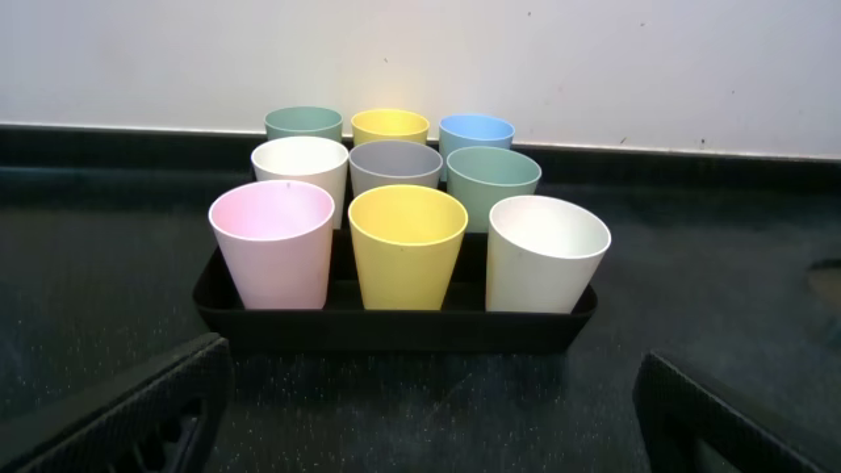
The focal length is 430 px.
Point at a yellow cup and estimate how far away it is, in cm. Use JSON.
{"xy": [406, 246], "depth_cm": 24.3}
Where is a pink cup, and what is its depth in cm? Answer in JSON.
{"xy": [273, 243], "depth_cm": 23.6}
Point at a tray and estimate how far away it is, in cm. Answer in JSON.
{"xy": [393, 322], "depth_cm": 26.7}
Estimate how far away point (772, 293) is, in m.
0.366
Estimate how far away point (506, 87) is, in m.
0.446
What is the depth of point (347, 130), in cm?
46.5
